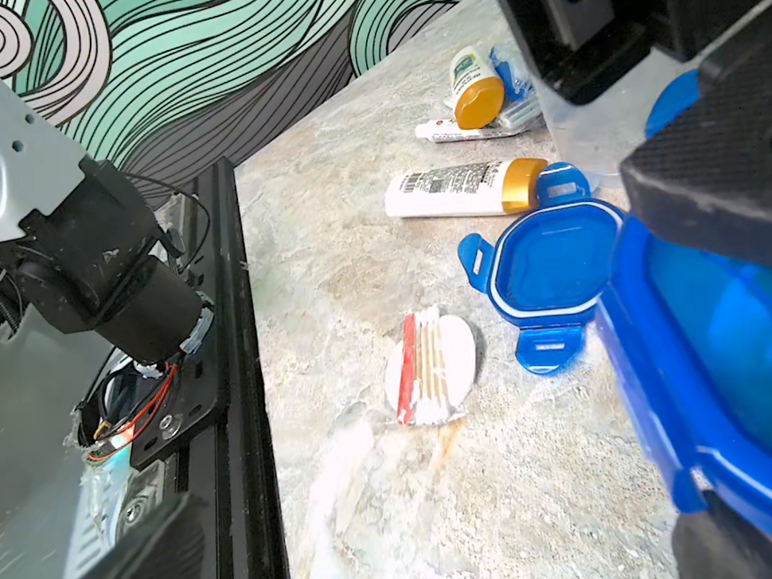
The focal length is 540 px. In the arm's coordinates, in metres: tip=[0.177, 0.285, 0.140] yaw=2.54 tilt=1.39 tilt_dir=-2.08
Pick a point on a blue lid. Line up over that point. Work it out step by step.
Blue lid: at (543, 272)
Spot straight below the gripper: below the picture
Gap right in the picture ≈ 0.008 m
Gap up in the picture ≈ 0.181 m
Picture right, in the arm's axes = (cos(yaw), sin(yaw)) = (cos(2.54), sin(2.54)) = (-0.824, 0.566)
Picture up, in the arm's axes = (-sin(yaw), cos(yaw)) = (-0.566, -0.824)
Move = gap right * picture right + gap up * picture up = 0.008 * (-0.824, 0.566) + 0.181 * (-0.566, -0.824) = (-0.109, -0.145) m
Goal = tip + move = (0.177, 0.285) + (-0.109, -0.145) = (0.068, 0.140) m
Length of the move = sqrt((-0.109)^2 + (-0.145)^2) = 0.181 m
Lined up before moving (within 0.02 m)? 0.181 >= 0.02, so no
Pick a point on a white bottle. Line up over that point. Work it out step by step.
White bottle: at (490, 186)
Spot straight below the gripper: below the picture
Gap right in the picture ≈ -0.011 m
Gap up in the picture ≈ 0.246 m
Picture right, in the arm's axes = (cos(yaw), sin(yaw)) = (cos(2.54), sin(2.54)) = (-0.824, 0.566)
Picture up, in the arm's axes = (-sin(yaw), cos(yaw)) = (-0.566, -0.824)
Move = gap right * picture right + gap up * picture up = -0.011 * (-0.824, 0.566) + 0.246 * (-0.566, -0.824) = (-0.130, -0.209) m
Goal = tip + move = (0.177, 0.285) + (-0.130, -0.209) = (0.047, 0.076) m
Length of the move = sqrt((-0.130)^2 + (-0.209)^2) = 0.246 m
Lined up before moving (within 0.02 m)? 0.246 >= 0.02, so no
